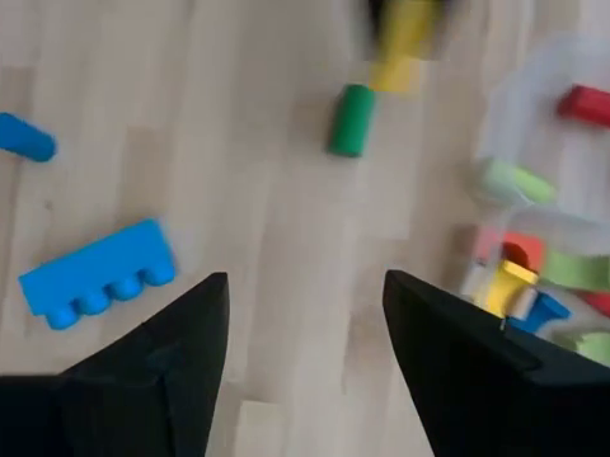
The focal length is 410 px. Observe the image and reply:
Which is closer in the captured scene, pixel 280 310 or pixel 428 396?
pixel 428 396

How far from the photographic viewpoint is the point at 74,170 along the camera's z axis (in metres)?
0.378

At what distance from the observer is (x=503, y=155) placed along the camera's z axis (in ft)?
1.395

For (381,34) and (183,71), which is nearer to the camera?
(381,34)

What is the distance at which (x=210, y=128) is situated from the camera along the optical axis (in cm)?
39.4

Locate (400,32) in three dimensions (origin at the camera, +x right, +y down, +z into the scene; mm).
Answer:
(58, -120, 258)

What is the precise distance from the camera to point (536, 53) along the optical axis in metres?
0.431

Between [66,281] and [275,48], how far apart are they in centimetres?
29.0

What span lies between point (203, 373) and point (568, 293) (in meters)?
0.445

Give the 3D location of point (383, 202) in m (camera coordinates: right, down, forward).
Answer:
(0.075, -0.025, 0.412)

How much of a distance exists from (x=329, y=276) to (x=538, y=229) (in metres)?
0.211

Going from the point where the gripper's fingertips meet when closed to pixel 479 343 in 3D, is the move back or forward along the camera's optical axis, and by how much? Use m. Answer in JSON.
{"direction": "back", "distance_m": 0.039}

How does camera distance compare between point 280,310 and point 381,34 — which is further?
point 280,310

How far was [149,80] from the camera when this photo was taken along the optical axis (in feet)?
1.272

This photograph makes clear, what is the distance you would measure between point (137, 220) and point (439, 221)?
29.2 centimetres

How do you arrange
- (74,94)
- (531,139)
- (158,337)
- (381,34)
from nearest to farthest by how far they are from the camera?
(158,337) < (381,34) < (74,94) < (531,139)

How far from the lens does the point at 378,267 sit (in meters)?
0.411

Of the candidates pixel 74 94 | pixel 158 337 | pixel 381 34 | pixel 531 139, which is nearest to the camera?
pixel 158 337

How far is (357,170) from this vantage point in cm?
40.9

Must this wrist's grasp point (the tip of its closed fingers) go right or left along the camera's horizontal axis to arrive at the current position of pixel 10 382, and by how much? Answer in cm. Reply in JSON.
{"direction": "left", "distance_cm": 2.6}

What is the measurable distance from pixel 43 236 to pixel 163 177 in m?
0.128

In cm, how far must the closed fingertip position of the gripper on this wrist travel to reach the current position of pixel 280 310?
29.7

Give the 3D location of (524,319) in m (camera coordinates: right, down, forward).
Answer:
(0.196, 0.082, 0.389)

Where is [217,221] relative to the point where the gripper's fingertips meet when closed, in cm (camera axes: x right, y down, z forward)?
(-8.4, -2.6, 28.4)

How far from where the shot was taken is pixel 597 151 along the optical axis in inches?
17.12

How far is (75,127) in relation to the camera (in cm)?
37.9

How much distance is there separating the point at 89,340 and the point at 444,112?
0.410m
